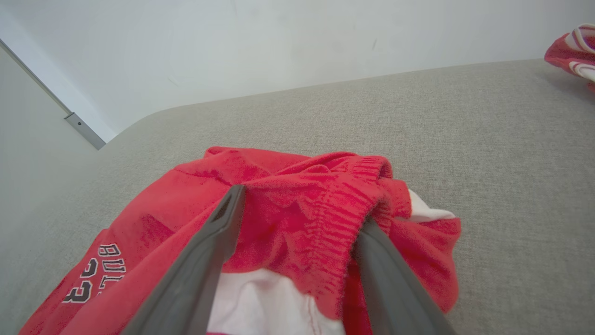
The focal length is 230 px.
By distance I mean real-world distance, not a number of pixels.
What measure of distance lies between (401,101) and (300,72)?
0.34m

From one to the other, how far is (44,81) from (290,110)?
110.6 cm

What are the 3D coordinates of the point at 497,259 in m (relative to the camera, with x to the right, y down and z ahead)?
(0.108, 0.041, 0.120)

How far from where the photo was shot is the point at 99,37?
659mm

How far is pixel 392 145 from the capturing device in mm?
203

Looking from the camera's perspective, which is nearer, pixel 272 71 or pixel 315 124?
pixel 315 124

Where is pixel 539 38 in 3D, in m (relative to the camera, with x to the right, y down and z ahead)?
(0.383, -0.231, 0.338)

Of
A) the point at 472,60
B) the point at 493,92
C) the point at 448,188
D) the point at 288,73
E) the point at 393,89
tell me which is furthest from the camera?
the point at 288,73

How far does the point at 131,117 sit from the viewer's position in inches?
34.55

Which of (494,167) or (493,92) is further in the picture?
(493,92)

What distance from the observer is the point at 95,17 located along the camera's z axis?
613 millimetres

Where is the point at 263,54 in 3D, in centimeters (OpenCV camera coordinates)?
(-7.9, -30.0, 52.4)

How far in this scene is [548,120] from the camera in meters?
0.17

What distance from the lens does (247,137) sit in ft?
0.97

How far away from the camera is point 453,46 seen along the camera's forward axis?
39.0 cm

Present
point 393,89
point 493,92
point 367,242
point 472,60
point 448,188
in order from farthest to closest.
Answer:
point 472,60
point 393,89
point 493,92
point 448,188
point 367,242

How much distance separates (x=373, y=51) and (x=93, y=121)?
1196mm

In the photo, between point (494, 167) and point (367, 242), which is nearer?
point (367, 242)

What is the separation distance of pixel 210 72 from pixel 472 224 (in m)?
0.66

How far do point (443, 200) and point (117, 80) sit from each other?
100.8cm

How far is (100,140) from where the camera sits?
1042 mm

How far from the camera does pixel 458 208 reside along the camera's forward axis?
0.15 metres

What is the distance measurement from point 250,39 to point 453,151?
503 millimetres
